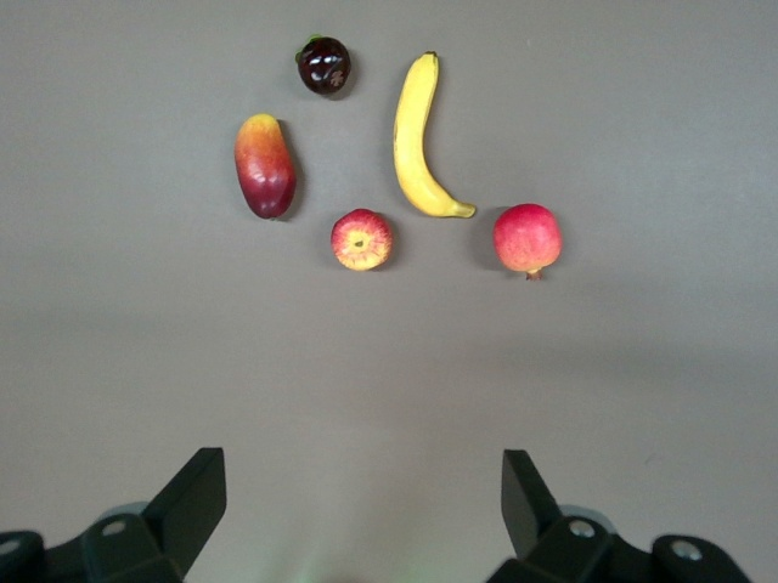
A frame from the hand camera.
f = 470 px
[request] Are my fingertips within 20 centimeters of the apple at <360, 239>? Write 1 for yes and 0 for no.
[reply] 0
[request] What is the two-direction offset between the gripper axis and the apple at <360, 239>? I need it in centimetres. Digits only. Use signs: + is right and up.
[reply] [-2.7, +9.4]
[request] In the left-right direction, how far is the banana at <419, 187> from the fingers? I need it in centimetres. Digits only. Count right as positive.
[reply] +4.1
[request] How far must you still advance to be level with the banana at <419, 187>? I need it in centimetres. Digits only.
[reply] 39.3
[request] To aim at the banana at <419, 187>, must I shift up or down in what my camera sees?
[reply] up
